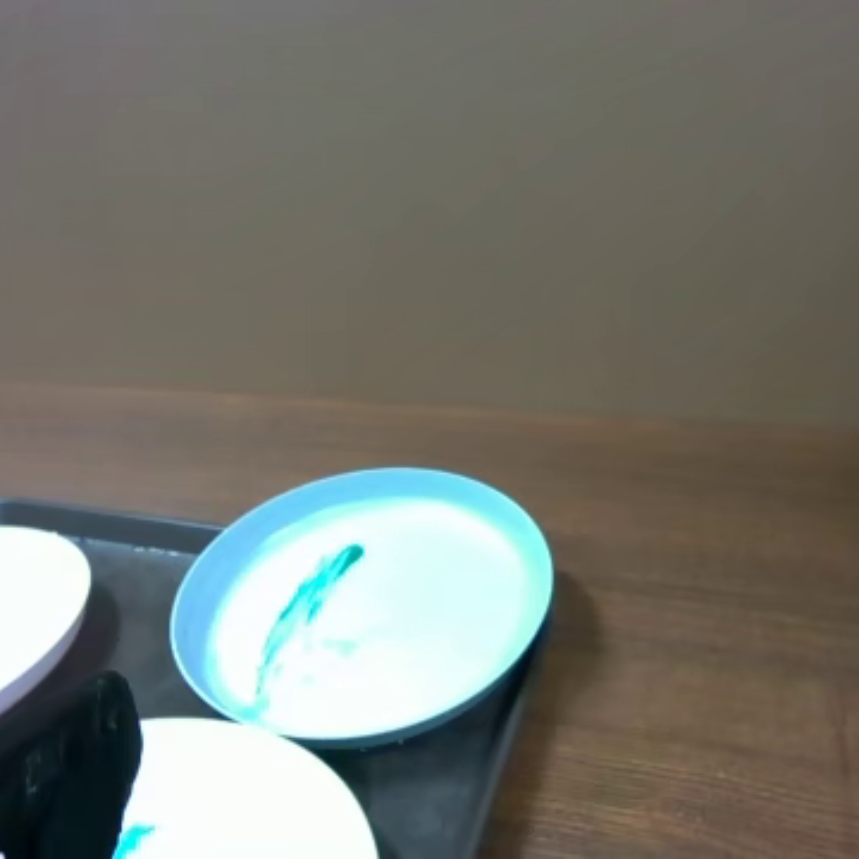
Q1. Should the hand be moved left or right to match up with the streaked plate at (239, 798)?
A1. left

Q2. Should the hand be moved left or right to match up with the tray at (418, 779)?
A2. left

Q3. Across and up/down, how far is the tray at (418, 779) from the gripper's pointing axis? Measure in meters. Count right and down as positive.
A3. [-0.038, 0.186]

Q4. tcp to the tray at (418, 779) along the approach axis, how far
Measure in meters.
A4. 0.151

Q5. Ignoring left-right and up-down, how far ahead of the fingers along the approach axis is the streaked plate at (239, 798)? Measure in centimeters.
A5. 13.3

